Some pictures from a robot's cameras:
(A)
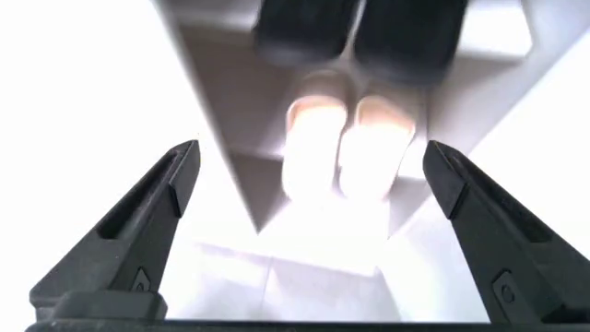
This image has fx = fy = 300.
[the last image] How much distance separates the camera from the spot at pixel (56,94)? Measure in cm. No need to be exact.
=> 32
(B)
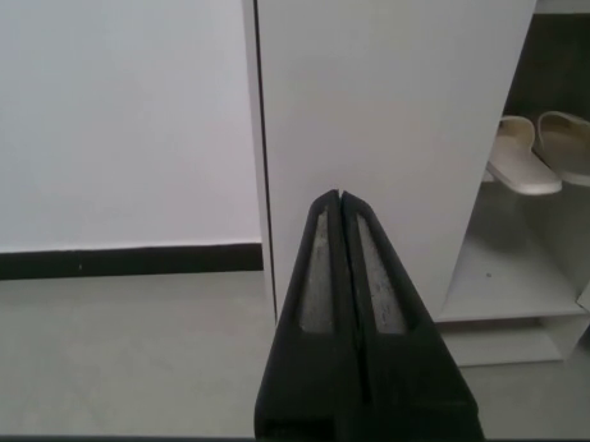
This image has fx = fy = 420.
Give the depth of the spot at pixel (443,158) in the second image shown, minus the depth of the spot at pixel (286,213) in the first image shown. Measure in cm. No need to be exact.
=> -20
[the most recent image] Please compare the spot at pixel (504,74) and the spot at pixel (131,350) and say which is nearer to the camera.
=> spot at pixel (504,74)
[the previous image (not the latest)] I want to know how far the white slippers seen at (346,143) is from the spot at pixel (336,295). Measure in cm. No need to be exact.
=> 45
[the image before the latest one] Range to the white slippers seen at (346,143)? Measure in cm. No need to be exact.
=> 49
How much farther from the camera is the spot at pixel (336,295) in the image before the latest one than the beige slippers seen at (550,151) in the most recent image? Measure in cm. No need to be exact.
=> 11
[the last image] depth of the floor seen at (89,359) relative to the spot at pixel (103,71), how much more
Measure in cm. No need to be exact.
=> 11
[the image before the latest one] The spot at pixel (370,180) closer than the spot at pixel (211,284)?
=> yes
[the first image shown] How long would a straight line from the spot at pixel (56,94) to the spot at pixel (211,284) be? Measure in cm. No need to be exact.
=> 60
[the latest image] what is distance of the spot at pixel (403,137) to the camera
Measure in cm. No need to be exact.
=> 48
